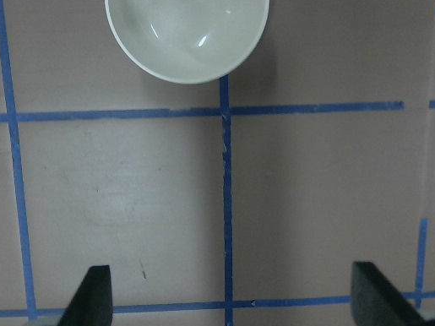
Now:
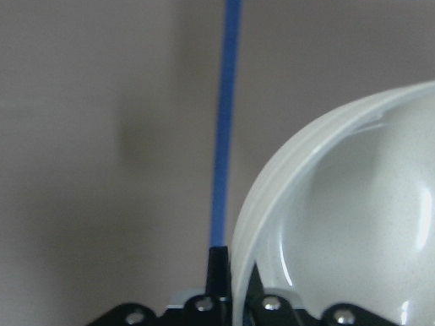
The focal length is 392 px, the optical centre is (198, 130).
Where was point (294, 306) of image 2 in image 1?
on the gripper
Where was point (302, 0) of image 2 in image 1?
out of view
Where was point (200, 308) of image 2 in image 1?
on the gripper
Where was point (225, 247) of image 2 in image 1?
on the gripper
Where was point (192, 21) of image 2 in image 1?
out of view
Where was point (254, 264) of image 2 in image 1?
on the gripper
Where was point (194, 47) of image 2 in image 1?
out of view
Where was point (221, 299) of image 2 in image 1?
on the gripper
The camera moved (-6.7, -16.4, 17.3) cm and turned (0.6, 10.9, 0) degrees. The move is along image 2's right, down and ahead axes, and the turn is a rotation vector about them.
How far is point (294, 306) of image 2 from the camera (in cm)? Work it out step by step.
Match in image 1: it moves with the camera, so can't triangulate
Depth by eye ≈ 12.0 cm
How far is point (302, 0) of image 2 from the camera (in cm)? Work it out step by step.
Match in image 1: out of view, so can't triangulate
Depth by eye ≈ 24.0 cm
